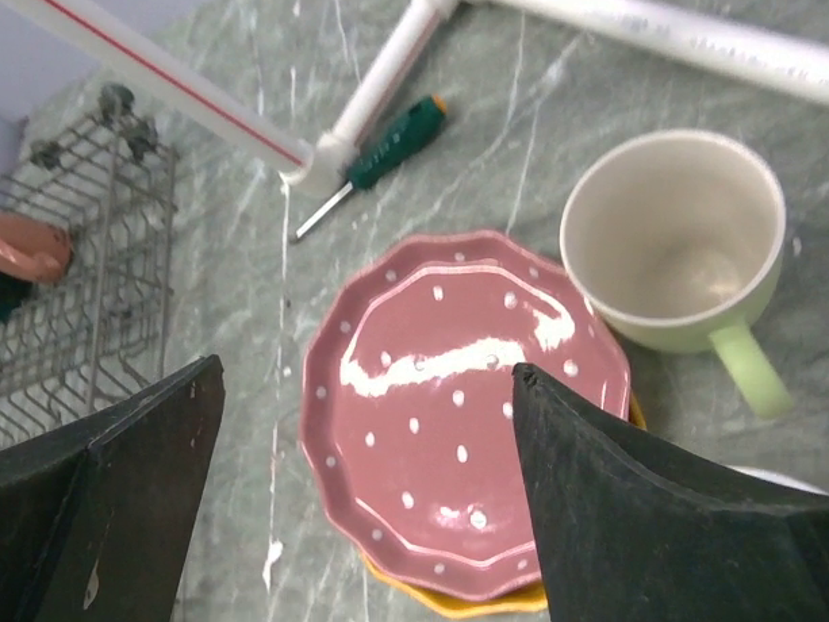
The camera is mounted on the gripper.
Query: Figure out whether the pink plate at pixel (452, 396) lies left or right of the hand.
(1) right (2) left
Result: (1)
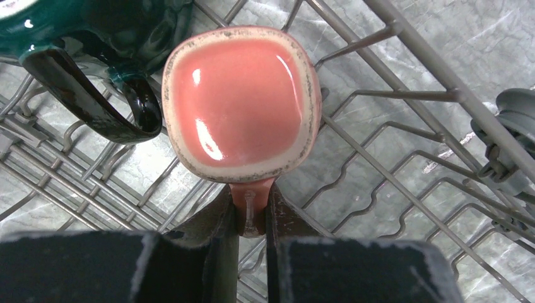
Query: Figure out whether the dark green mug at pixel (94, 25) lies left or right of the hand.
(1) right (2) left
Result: (2)
